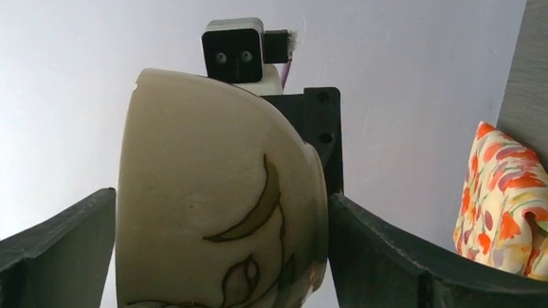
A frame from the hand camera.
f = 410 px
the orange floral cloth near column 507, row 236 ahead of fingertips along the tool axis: 0.120 m
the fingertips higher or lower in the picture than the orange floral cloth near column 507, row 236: higher
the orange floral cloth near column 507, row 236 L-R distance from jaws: right by 0.294 m
